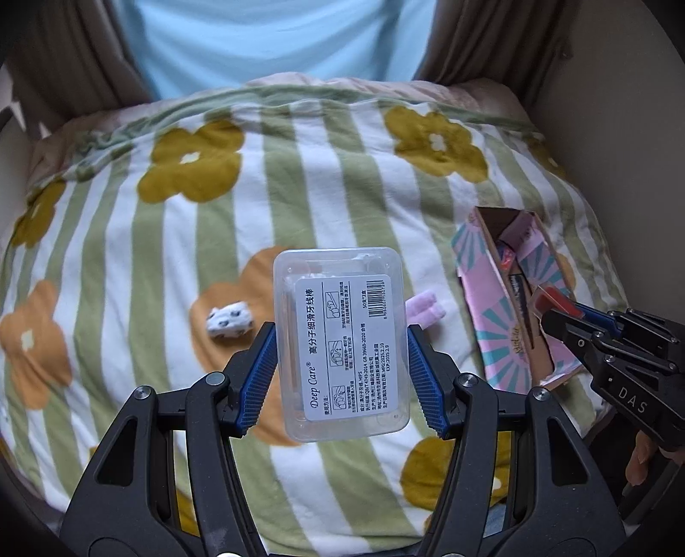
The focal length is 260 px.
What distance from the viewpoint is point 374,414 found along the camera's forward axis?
4.01 inches

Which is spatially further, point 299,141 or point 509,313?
point 299,141

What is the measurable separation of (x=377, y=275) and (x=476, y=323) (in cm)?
35.5

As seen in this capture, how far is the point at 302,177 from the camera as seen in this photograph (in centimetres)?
46.4

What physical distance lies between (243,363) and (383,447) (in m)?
0.31

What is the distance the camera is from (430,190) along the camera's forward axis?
0.48 m

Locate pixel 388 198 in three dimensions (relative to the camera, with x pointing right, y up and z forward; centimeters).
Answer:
(8.5, 12.0, 47.8)

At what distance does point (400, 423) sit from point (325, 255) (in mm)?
84

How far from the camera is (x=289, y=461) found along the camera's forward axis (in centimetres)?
27.6

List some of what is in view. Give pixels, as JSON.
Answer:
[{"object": "clear floss-pick box", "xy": [341, 343]}]

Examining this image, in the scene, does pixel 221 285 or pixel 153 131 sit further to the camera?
pixel 153 131

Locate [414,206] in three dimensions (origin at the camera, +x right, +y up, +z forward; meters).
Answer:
(0.138, 0.109, 0.485)

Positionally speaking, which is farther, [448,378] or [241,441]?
[241,441]

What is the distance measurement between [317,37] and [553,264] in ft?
3.29

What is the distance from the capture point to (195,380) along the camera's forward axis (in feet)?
1.02

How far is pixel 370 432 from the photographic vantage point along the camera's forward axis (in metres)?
0.10

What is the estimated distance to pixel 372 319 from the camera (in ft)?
0.35

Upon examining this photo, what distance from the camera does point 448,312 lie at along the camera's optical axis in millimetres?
413
